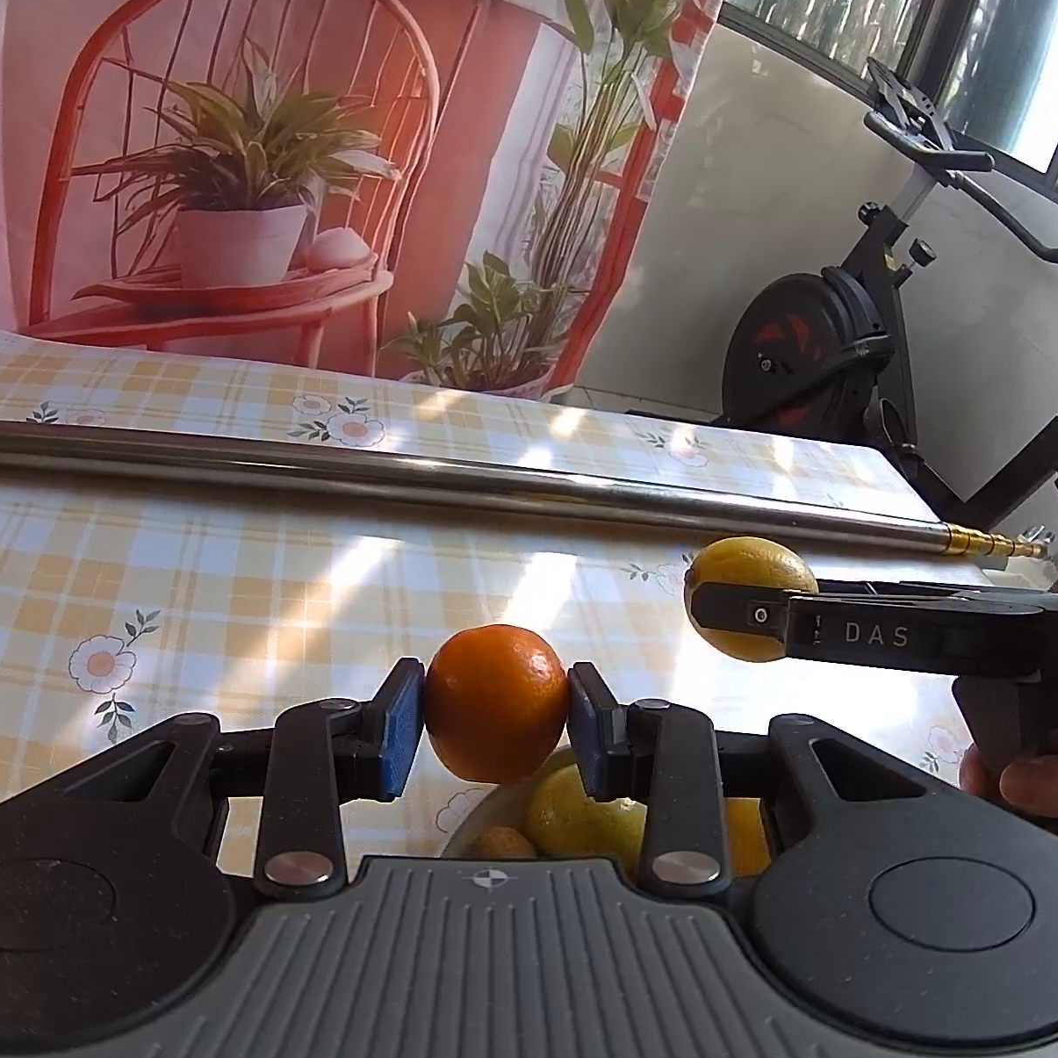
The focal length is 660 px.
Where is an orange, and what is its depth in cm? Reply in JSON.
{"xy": [495, 697], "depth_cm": 13.4}
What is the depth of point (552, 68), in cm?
67.5
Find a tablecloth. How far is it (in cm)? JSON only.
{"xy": [21, 611], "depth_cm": 25.0}
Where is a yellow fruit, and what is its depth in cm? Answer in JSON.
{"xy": [573, 812], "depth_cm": 21.9}
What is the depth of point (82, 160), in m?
0.40
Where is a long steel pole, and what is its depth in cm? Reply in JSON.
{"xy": [328, 474], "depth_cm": 35.6}
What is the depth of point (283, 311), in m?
0.65
